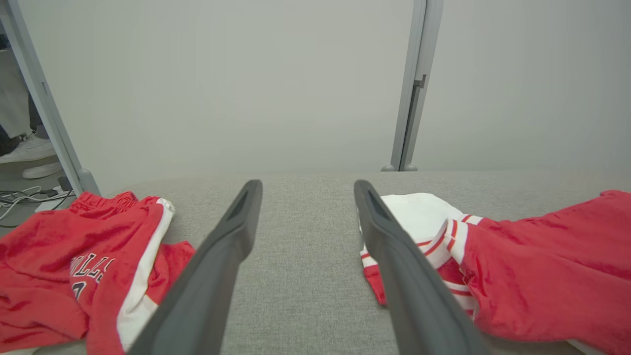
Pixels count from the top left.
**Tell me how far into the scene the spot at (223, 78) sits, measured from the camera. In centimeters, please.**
62.4cm

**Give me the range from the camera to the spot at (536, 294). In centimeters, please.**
16.7cm

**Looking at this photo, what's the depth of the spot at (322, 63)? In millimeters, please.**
612mm

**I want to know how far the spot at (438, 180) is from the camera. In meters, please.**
0.409m

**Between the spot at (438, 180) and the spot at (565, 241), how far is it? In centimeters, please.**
18.2cm

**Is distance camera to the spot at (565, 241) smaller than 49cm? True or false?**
true

